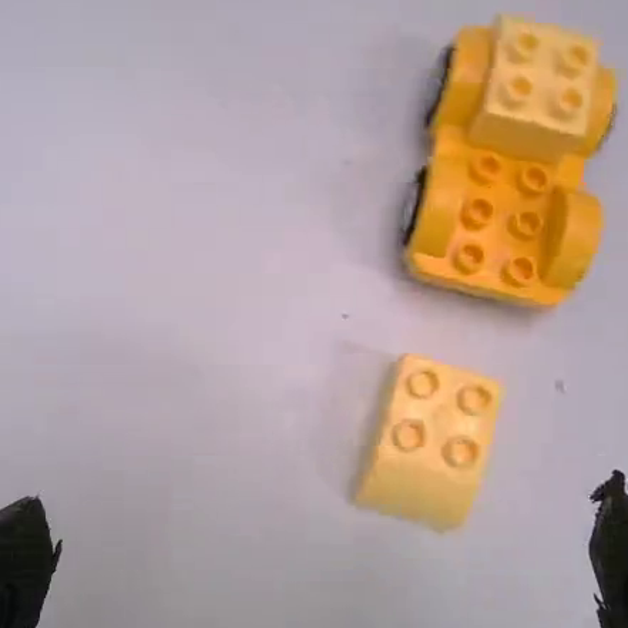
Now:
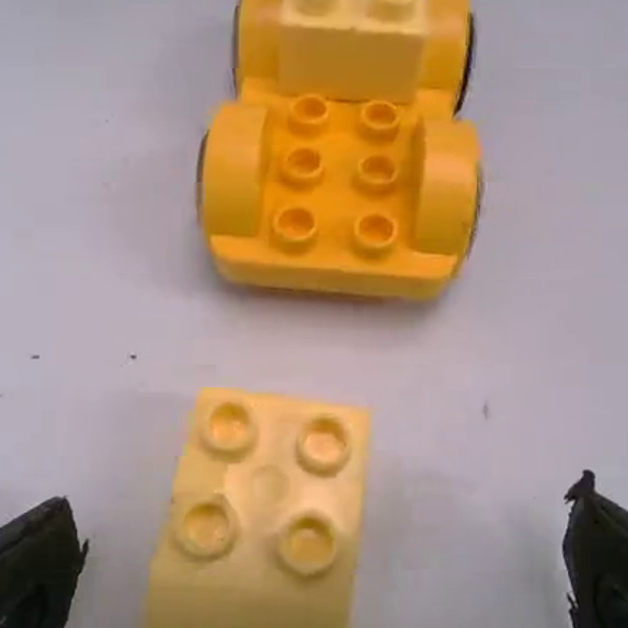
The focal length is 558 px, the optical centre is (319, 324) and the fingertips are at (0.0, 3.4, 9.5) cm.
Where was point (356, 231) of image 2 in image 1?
[509, 267]
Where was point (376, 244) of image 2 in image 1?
[520, 279]
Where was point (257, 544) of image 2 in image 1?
[435, 447]
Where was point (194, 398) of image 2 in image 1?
[400, 358]
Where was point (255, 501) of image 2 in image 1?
[434, 424]
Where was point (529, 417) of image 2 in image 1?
[586, 396]
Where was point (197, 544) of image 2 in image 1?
[403, 442]
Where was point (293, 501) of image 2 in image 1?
[455, 427]
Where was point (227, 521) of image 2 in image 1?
[420, 433]
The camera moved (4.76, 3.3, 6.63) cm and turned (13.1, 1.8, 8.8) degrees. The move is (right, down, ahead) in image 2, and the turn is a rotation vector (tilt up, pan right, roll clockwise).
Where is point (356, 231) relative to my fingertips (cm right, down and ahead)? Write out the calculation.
Same point in image 1: (509, 267)
Lens distortion: small
Without the rotation = (509, 267) rotated by (-13.1, -1.8, -8.8) degrees = (488, 368)
Parallax in y = 368 - 231 = 137 px
Pixels from centre = 368 - 324 = 44 px
Depth = (focal length · move down - pixels from centre · move ahead) / parallax = (558 · 3.3 - 44 · 6.63) / 137 = (1841.4 - 291.72) / 137 = 1549.68 / 137 = 11.3 cm
Right of the camera = (x - centre x) · depth / focal length = (356 - 319) · 11.3 / 558 = 0.7 cm
Down from the camera = (y - centre y) · depth / focal length = (231 - 324) · 11.3 / 558 = -1.9 cm
Offset = (right, down, depth) - fingertips = (0.7, -1.9, 11.3) - (0.0, 3.4, 9.5) = (0.7, -5.3, 1.8) cm
Between the fingers? no
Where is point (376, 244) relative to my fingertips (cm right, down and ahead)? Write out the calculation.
Same point in image 1: (520, 279)
Lens distortion: small
Without the rotation = (520, 279) rotated by (-13.1, -1.8, -8.8) degrees = (501, 378)
Parallax in y = 378 - 244 = 134 px
Pixels from centre = 378 - 324 = 54 px
Depth = (focal length · move down - pixels from centre · move ahead) / parallax = (558 · 3.3 - 54 · 6.63) / 134 = (1841.4 - 358.02) / 134 = 1483.38 / 134 = 11.1 cm
Right of the camera = (x - centre x) · depth / focal length = (376 - 319) · 11.1 / 558 = 1.1 cm
Down from the camera = (y - centre y) · depth / focal length = (244 - 324) · 11.1 / 558 = -1.6 cm
Offset = (right, down, depth) - fingertips = (1.1, -1.6, 11.1) - (0.0, 3.4, 9.5) = (1.1, -5.0, 1.6) cm
Between the fingers? no
